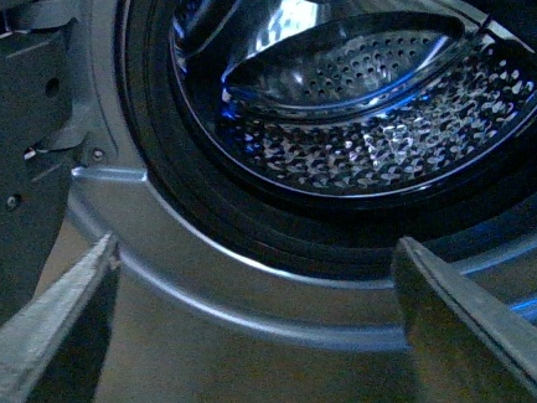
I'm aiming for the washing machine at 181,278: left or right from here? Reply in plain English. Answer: Compared with the jaws, the washing machine at 181,278 is off to the left.
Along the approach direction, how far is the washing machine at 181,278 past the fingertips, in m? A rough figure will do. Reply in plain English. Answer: Projected onto the approach axis, the distance from the fingertips to the washing machine at 181,278 comes to 0.24 metres.
